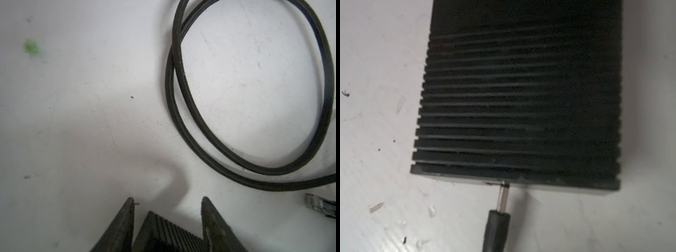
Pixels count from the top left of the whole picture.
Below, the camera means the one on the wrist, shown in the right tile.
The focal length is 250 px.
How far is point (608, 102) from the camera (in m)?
0.073
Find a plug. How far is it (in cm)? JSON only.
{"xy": [496, 237], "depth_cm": 9.1}
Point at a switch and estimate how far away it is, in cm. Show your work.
Pixel: (519, 65)
Edge pixels: (426, 61), (621, 65)
Span in pixels = sqrt((621 - 426)**2 + (65 - 61)**2) = 195 px
Physical span ~ 6.6 cm
Distance from the camera = focal length * physical span / span in pixels = 250 * 6.6 / 195 = 8.5 cm
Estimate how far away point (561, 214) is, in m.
0.096
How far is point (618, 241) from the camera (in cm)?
8.9
